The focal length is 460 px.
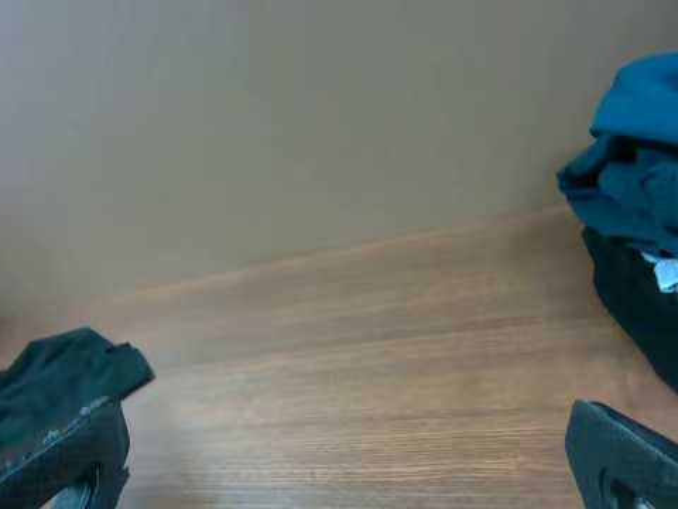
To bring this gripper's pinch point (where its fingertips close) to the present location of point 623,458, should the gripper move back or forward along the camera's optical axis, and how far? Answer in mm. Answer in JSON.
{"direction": "back", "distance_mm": 19}

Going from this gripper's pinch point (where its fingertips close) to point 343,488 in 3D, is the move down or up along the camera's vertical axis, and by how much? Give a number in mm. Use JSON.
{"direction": "down", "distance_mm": 122}

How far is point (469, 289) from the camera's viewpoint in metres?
0.47

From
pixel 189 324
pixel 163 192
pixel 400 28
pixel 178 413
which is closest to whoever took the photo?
pixel 178 413

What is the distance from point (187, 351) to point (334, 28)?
0.41 meters

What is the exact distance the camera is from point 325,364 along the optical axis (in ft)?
1.43

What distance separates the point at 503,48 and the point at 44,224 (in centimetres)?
73.7

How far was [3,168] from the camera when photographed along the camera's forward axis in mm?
726

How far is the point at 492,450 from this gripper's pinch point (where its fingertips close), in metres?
0.24

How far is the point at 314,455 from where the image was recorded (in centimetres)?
34.0

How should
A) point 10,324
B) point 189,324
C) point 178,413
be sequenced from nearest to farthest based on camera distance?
point 178,413, point 189,324, point 10,324

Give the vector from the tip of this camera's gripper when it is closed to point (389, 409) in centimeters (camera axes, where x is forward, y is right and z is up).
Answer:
(26.1, 3.6, -8.6)

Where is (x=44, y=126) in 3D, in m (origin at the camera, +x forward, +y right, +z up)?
(0.671, -0.423, 0.184)

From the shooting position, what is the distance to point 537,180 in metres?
0.55

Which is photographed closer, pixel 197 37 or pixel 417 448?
pixel 417 448

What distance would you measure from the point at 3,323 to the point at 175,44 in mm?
653

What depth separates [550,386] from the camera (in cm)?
32.3

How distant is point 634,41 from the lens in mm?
461

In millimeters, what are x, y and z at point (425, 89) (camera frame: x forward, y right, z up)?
(531, 102, 193)

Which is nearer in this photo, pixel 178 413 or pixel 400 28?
pixel 178 413

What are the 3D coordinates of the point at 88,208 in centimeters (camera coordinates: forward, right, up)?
(72.8, -39.1, 7.2)

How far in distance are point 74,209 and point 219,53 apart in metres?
0.37

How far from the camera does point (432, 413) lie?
33.8 cm

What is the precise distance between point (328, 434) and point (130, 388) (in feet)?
0.87

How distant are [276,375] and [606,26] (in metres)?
0.49

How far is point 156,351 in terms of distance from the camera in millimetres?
572

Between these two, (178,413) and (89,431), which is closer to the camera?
(89,431)
